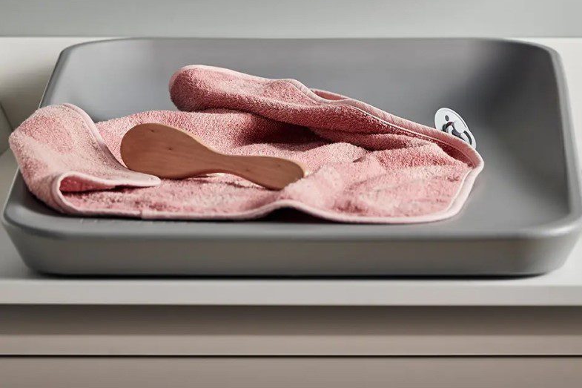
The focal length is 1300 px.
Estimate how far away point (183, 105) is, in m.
1.304
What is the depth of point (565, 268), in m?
1.065
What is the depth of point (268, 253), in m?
1.035
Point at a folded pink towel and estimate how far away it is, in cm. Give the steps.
Pixel: (251, 122)
Edges: (10, 144), (481, 162)
Apparent size = √((481 - 10)² + (162 - 144)²) = 471 px
Actual size ≈ 42.7 cm
Depth = focal length · actual size / apparent size = 1300 · 42.7 / 471 = 117.9 cm
